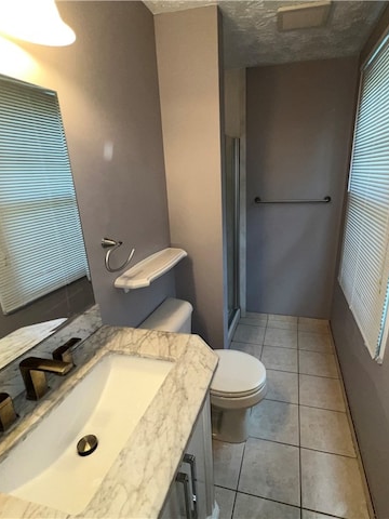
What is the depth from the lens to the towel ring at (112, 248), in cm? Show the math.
Opposite edges: (113, 239), (113, 273)
Real size parallel to the image plane ≈ 15.1 cm
Size in the image = 273 - 239 = 34 px
Focal length ≈ 270 px
Distance from the camera = focal length * real size / size in the image = 270 * 15.1 / 34 = 119.9 cm
